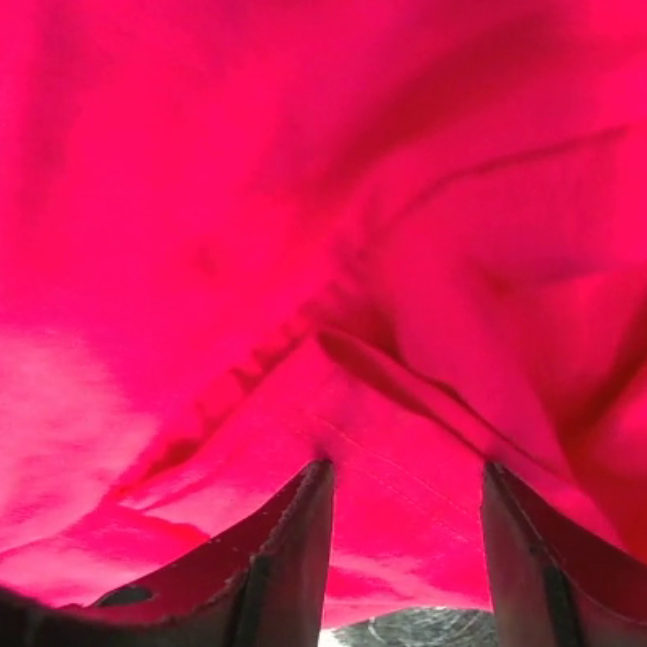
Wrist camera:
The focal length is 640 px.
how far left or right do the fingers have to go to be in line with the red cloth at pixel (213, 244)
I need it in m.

My estimate is 0.039 m left.

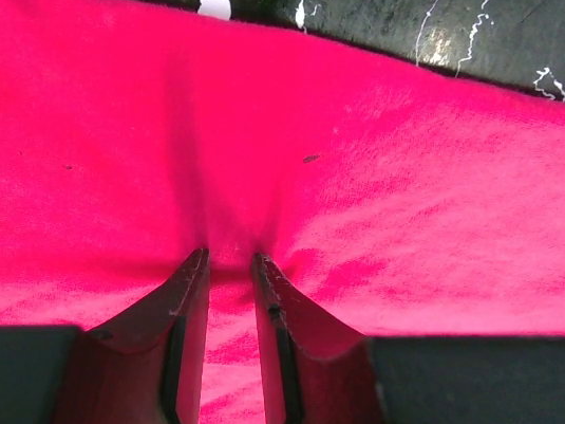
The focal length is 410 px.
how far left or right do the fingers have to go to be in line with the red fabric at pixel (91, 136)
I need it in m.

My estimate is 0.041 m left.

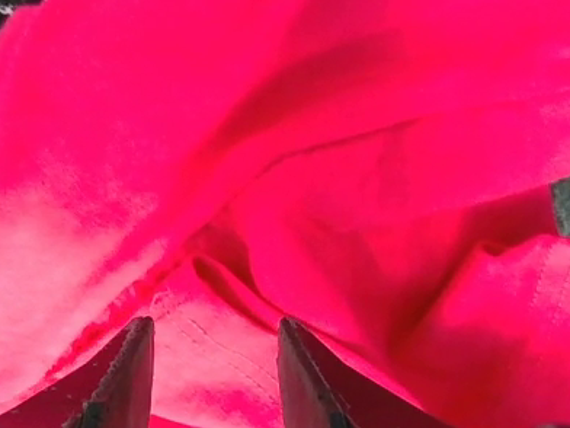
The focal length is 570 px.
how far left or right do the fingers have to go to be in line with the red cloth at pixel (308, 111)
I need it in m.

My estimate is 0.023 m right.

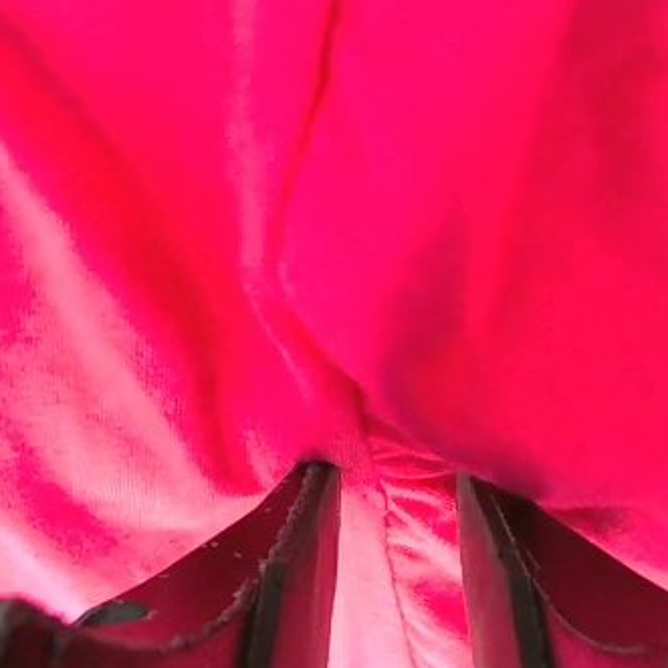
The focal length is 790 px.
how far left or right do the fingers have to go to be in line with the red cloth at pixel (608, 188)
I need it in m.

My estimate is 0.030 m right.

